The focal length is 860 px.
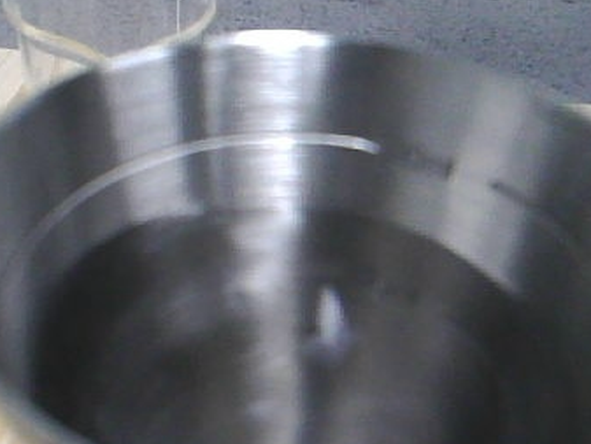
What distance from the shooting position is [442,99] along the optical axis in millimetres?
108

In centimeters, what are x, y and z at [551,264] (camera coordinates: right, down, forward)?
(3.0, 0.5, 10.3)

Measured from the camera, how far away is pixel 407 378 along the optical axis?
116 millimetres

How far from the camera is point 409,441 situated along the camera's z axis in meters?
0.114

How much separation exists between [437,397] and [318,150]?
0.119 feet

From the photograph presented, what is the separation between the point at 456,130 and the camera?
0.108 metres

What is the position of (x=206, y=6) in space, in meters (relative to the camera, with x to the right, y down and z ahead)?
(-0.023, -0.055, 0.222)

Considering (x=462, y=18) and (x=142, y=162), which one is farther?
(x=462, y=18)

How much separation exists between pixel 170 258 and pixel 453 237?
0.122 ft

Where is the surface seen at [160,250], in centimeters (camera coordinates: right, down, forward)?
(-1.8, 0.4, 11.3)

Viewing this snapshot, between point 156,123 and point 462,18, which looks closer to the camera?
point 156,123

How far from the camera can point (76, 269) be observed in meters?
0.104

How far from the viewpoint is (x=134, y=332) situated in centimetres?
11.2

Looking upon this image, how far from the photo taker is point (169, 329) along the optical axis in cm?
11.5

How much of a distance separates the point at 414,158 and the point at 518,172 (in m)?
0.014

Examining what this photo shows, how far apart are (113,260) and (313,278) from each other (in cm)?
2.8

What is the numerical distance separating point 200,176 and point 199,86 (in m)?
0.012

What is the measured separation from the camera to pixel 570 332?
10.0 cm

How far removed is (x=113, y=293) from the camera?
0.109 m

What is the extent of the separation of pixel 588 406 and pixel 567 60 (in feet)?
1.046

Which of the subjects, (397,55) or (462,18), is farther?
(462,18)
